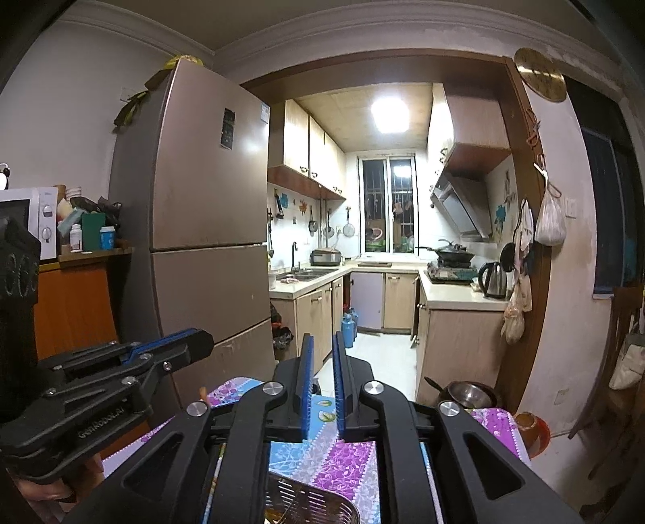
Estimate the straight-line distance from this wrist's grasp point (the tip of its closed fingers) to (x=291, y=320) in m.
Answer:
1.468

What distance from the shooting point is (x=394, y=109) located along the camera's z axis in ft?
6.056

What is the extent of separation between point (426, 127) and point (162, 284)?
2.720m

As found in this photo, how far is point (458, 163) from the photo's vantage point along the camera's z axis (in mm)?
1401

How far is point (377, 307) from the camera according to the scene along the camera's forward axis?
2800 mm

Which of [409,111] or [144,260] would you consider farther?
[409,111]

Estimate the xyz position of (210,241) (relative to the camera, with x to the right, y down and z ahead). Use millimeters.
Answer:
(-380, -114, 788)

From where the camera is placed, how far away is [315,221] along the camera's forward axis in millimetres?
3152

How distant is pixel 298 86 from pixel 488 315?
5.653ft

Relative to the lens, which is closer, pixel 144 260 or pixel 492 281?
pixel 144 260

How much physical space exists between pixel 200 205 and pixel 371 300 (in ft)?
7.719

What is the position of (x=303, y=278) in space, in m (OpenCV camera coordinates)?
(-0.144, 0.028, 2.057)

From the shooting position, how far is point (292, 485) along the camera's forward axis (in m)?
0.205

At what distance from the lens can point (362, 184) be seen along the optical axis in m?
3.201

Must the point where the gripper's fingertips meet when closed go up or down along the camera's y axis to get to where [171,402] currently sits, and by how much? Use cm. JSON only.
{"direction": "down", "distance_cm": 41.9}

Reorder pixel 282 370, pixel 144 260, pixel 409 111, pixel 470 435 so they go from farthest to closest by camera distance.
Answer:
pixel 409 111, pixel 144 260, pixel 282 370, pixel 470 435

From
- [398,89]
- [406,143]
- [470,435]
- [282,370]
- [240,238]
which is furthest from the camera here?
[406,143]

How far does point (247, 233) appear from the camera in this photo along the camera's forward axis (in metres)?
0.966

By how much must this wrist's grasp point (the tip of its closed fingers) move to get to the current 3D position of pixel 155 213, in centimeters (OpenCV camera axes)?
(-48.0, -21.5, 45.7)

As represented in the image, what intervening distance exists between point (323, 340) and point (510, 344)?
1465mm

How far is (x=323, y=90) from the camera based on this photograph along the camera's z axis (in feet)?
4.073

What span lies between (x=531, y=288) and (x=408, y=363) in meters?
1.430

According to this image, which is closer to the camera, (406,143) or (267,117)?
(267,117)

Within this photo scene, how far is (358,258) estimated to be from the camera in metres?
3.260

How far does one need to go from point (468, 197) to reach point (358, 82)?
115.3cm

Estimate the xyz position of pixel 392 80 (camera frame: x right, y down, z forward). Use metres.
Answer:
(0.413, -1.128, 1.070)

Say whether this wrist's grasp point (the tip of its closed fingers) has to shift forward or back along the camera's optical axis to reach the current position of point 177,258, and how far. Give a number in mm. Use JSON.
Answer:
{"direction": "forward", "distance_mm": 545}
